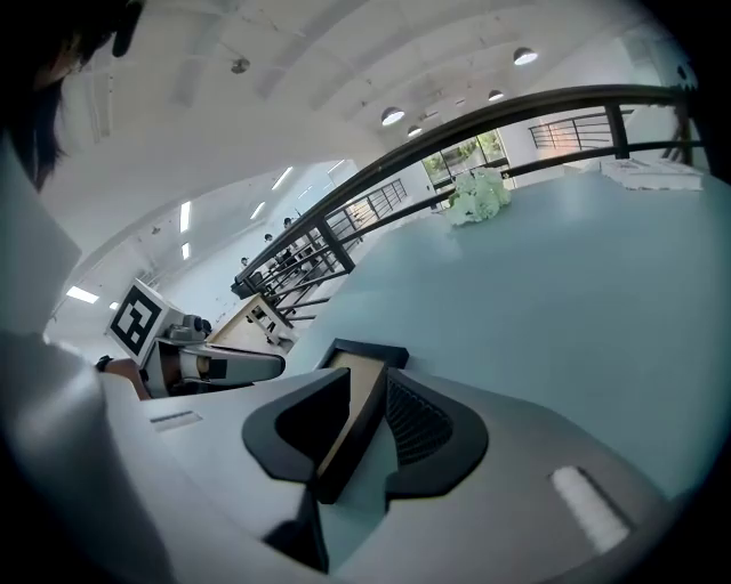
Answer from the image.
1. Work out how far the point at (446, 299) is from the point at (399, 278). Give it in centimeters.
11.3
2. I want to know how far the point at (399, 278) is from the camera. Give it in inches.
11.8
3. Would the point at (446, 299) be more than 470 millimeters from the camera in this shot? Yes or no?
no
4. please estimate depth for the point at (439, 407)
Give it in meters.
0.057
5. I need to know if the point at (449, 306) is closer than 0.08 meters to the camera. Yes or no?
no
